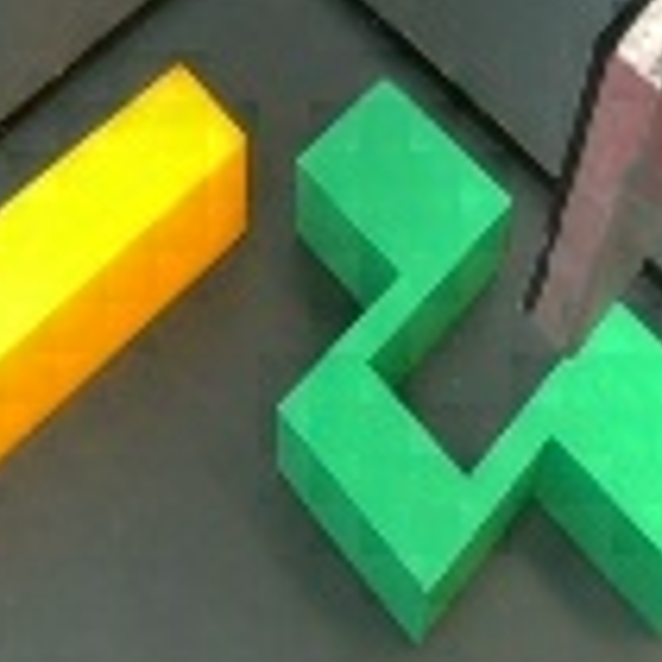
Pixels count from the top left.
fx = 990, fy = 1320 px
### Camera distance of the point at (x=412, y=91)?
0.396 m

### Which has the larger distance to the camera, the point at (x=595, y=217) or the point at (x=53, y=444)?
the point at (x=53, y=444)

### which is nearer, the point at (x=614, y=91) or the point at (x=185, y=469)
the point at (x=614, y=91)

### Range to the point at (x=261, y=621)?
0.300 m

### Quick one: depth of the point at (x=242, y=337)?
0.343 m

